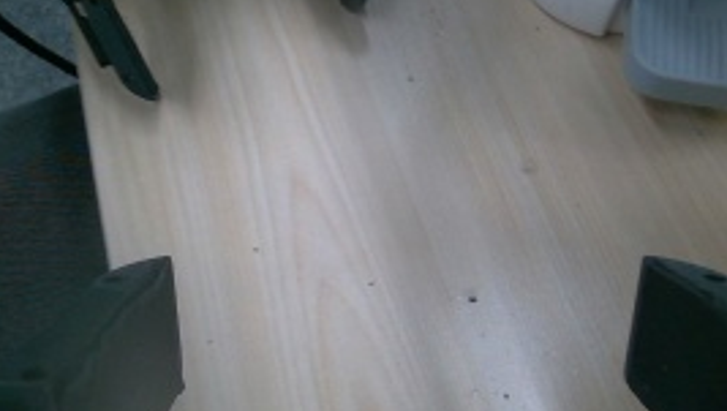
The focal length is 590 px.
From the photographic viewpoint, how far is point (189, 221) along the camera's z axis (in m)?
0.21

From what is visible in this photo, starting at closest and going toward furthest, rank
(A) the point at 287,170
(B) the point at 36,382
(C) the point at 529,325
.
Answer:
(B) the point at 36,382, (C) the point at 529,325, (A) the point at 287,170

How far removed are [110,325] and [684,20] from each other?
0.20 m

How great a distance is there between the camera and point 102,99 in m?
0.24

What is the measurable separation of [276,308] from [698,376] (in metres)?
0.14

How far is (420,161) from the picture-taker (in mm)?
215

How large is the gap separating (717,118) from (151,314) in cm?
20.7

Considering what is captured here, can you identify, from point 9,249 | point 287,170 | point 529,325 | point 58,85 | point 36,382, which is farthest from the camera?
point 58,85

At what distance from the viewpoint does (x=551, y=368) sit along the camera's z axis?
0.594 ft

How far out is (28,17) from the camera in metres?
1.13

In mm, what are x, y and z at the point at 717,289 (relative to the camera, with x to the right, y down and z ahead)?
(51, 12, 85)

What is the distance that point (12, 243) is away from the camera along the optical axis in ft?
0.95

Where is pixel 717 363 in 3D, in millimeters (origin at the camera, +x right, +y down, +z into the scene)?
(48, 21, 79)

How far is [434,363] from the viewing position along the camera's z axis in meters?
0.18

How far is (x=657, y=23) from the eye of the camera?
0.646ft

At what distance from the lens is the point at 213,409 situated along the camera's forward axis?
183mm

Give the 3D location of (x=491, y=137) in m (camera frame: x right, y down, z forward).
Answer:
(0.046, -0.024, 0.217)

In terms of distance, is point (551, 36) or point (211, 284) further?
point (551, 36)

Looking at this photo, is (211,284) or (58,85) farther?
(58,85)

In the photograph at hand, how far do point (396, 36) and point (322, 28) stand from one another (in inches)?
1.18

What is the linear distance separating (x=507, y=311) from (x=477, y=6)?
0.406 feet

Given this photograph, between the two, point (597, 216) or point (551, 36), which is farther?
point (551, 36)

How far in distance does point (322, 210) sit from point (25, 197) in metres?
0.18
